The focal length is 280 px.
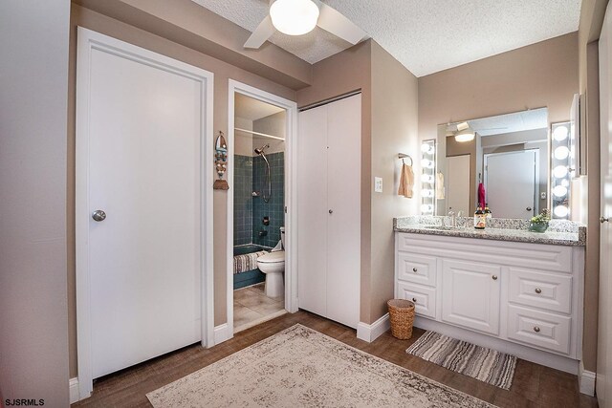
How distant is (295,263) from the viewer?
276cm

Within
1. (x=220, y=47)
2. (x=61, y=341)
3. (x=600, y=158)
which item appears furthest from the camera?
(x=220, y=47)

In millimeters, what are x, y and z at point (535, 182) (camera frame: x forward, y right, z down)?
(2295, 1905, -175)

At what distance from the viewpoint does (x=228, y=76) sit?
7.13ft

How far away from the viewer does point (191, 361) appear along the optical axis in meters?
1.89

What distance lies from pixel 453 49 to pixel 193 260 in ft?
8.92

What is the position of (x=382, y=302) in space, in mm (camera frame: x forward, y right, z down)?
(2354, 648, 840)

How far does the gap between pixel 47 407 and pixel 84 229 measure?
38.4 inches

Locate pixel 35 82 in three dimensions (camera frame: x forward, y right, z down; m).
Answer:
(0.85, -0.83, -0.37)

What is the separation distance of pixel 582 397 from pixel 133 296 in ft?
8.94

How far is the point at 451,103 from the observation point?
8.77ft

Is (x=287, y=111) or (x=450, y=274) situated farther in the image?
(x=287, y=111)

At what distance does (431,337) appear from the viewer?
2.25 m

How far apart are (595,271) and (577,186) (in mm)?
773

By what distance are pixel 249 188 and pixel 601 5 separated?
4049 millimetres

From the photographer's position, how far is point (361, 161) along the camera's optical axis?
227cm

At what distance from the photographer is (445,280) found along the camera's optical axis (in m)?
2.24

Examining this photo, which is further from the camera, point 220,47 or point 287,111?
point 287,111

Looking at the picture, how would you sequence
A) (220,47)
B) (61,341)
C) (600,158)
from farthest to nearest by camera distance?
(220,47) > (600,158) > (61,341)

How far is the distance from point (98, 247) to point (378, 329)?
208cm

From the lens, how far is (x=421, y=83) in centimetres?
286

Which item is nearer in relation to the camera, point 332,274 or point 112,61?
point 112,61

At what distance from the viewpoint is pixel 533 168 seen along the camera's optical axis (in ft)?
7.59
